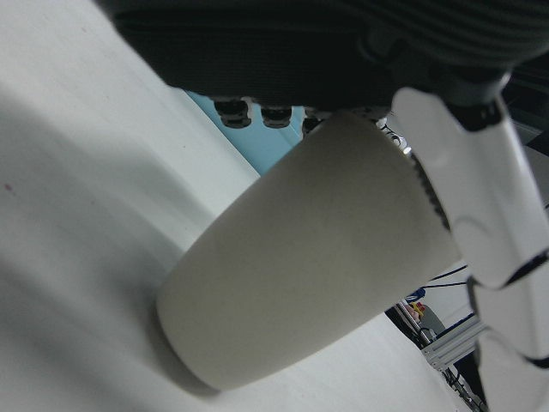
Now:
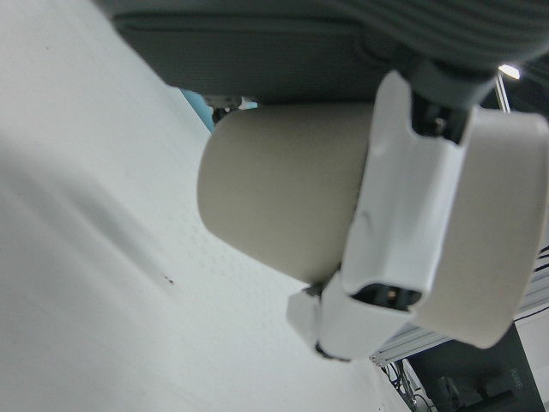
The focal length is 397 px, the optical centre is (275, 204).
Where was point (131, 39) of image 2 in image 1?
on the gripper
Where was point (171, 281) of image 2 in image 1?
hidden
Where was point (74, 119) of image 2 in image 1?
[224, 203]
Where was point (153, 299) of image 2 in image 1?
hidden
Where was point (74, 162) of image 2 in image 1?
hidden
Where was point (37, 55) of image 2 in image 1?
[185, 155]
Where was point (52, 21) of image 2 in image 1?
[174, 122]
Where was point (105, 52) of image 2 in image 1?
[202, 137]
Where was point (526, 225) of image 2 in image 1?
out of view
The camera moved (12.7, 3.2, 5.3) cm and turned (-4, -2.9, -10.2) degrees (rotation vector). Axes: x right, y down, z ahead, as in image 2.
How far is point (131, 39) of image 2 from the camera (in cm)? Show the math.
Match in image 1: it moves with the camera, so can't triangulate
Depth by eye ≈ 8.2 cm
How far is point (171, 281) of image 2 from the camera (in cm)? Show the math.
Match in image 1: hidden, so can't triangulate
Depth by eye ≈ 31.4 cm
